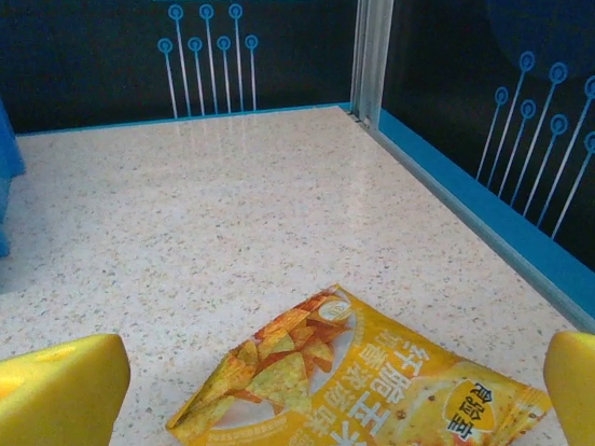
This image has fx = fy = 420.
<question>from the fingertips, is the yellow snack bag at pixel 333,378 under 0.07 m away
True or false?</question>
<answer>False</answer>
